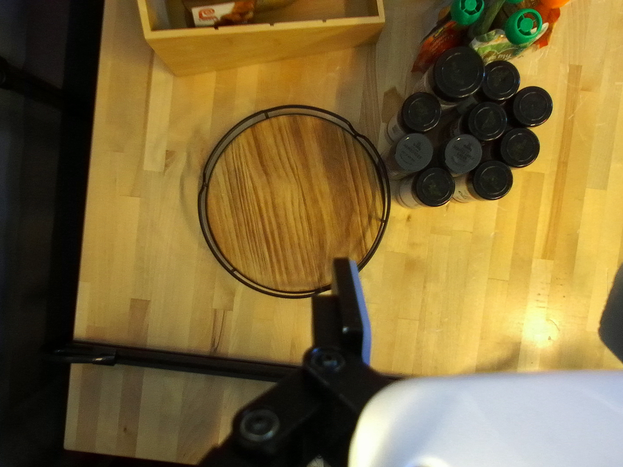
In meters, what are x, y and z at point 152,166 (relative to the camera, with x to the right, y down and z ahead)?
(-0.216, -0.090, 0.606)

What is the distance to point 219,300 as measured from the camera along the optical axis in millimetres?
613

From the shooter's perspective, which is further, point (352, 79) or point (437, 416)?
point (352, 79)

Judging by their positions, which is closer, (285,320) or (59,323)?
(285,320)

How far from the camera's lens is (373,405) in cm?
7.8

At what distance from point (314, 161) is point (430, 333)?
0.918 ft

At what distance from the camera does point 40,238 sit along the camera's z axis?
74.2cm

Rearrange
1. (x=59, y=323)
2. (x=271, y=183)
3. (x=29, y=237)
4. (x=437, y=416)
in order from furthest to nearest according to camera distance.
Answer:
(x=59, y=323) → (x=29, y=237) → (x=271, y=183) → (x=437, y=416)

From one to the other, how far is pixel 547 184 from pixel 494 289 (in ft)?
0.511

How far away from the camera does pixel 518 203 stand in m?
0.619

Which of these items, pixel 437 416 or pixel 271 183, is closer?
pixel 437 416

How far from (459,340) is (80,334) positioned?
1.704ft

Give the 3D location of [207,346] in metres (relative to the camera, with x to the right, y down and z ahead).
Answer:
(-0.144, 0.155, 0.615)

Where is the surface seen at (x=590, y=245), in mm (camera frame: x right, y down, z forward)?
(372, 16, 622)

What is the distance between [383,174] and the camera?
586 mm

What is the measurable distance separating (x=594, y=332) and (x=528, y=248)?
14.6cm

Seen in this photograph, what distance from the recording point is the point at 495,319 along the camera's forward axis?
622mm

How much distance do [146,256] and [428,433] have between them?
23.28 inches

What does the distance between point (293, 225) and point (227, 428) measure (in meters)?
0.298

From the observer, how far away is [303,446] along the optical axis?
0.326ft

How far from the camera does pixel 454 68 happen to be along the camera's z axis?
487mm

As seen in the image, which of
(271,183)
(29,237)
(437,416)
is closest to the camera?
(437,416)

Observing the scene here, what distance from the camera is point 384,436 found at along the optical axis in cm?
7.1
